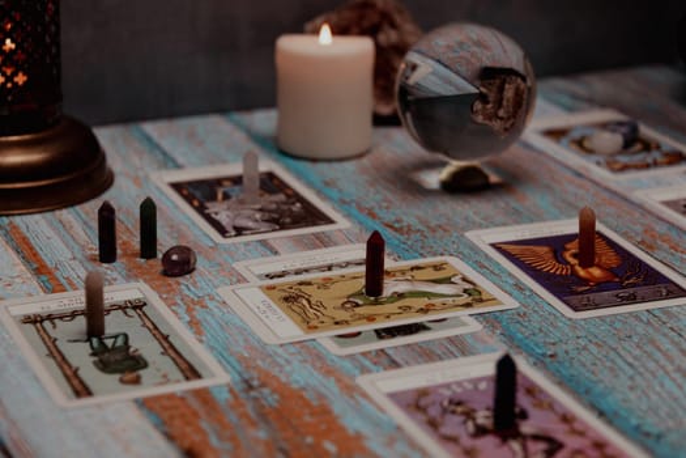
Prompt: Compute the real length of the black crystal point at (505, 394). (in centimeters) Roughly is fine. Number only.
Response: 3

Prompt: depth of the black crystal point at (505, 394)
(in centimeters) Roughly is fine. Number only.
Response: 78

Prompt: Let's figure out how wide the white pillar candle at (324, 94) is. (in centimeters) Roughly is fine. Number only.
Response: 7

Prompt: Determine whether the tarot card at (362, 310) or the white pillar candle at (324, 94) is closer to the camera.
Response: tarot card

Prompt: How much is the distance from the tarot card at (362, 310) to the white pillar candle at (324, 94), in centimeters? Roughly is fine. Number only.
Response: 20

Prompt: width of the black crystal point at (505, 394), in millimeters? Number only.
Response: 8

